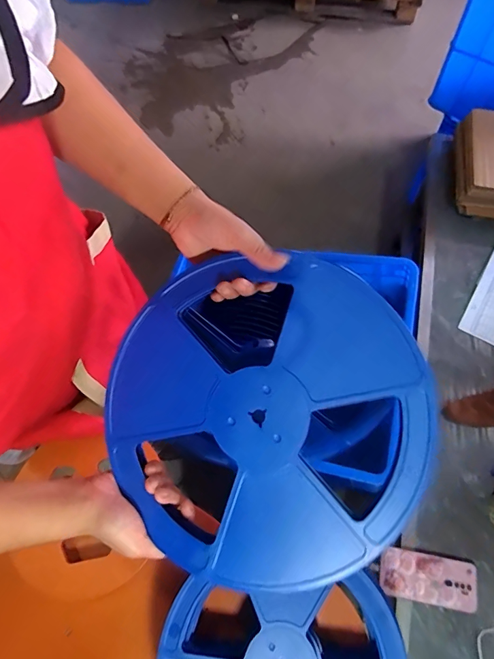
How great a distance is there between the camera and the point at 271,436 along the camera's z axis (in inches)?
15.94

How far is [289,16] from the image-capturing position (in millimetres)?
1879

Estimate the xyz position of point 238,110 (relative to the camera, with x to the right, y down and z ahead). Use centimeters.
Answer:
(-3.6, -91.7, 173.2)

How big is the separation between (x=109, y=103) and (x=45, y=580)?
0.696 m

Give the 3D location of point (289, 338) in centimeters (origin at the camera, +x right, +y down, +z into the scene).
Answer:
(4.2, 0.9, 41.1)

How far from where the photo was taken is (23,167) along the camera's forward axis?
0.905ft

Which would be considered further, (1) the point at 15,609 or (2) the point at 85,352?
(1) the point at 15,609

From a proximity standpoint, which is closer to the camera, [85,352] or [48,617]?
[85,352]

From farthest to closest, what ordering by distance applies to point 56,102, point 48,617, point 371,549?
point 48,617
point 371,549
point 56,102

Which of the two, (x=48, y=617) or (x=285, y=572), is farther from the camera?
(x=48, y=617)

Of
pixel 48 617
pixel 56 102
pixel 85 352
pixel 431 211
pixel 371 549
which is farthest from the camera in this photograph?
pixel 431 211

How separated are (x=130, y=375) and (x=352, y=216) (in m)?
1.292

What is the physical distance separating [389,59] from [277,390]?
2.000 meters

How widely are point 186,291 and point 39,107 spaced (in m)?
0.201

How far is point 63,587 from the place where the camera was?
657 mm

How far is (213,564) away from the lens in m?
0.399

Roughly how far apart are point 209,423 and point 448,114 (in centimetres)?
120.2

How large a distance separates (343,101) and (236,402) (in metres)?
1.756

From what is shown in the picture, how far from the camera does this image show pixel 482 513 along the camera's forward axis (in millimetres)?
733

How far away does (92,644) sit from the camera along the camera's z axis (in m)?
0.631

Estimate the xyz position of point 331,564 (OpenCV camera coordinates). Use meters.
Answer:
(0.079, 0.220, 0.388)

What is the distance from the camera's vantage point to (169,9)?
1995 mm

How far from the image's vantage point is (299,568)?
39.2 centimetres
